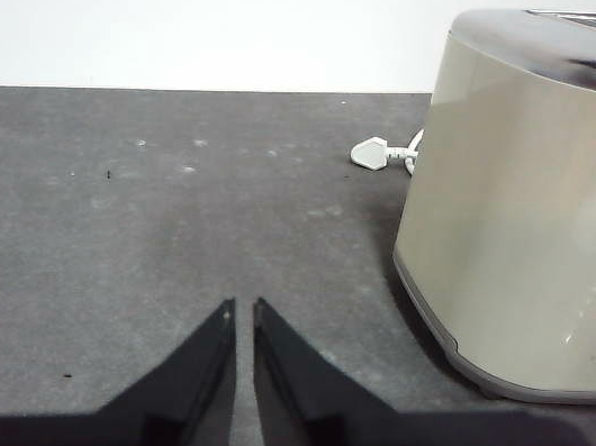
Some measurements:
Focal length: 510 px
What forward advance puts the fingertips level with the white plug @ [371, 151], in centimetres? ~41.7 centimetres
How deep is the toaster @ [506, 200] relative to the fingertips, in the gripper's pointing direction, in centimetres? ~11.6 centimetres
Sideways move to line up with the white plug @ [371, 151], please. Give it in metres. 0.131 metres to the right
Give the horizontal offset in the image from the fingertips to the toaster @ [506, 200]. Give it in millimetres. 118 millimetres to the right
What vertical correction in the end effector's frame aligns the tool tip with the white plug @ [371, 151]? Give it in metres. 0.056 metres down
